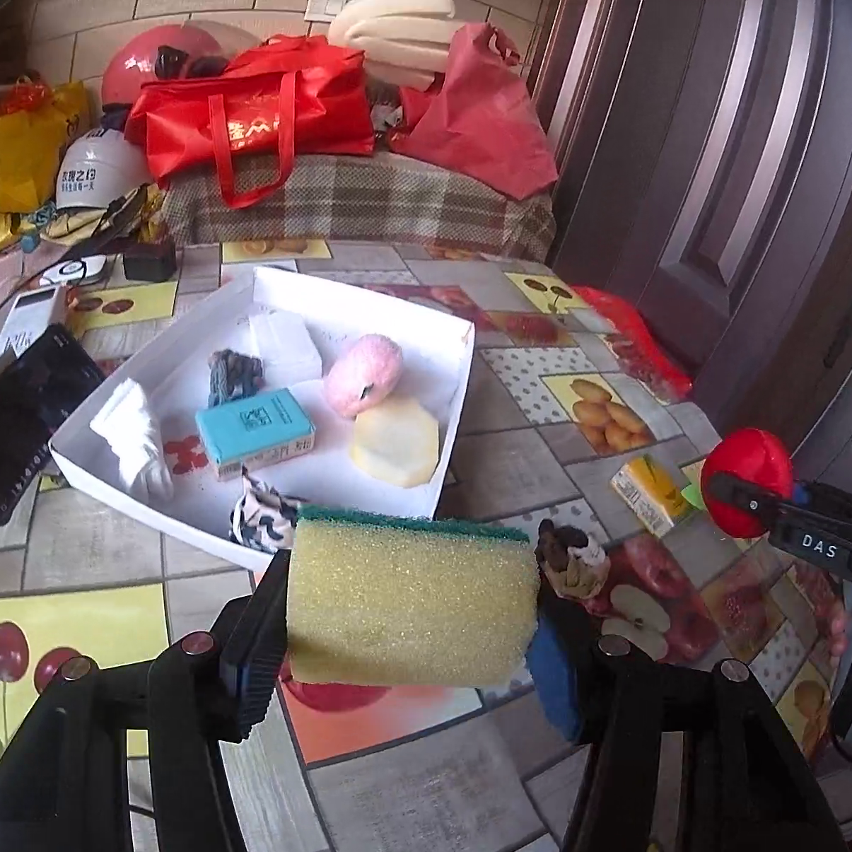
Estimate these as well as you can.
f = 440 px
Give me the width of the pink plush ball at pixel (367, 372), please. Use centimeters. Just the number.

4.3

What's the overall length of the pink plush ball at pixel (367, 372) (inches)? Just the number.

2.7

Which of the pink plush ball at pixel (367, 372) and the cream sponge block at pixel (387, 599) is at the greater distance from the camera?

pink plush ball

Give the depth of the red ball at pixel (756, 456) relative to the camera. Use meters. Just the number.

0.204

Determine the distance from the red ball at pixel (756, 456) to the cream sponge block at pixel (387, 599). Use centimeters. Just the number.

25.3

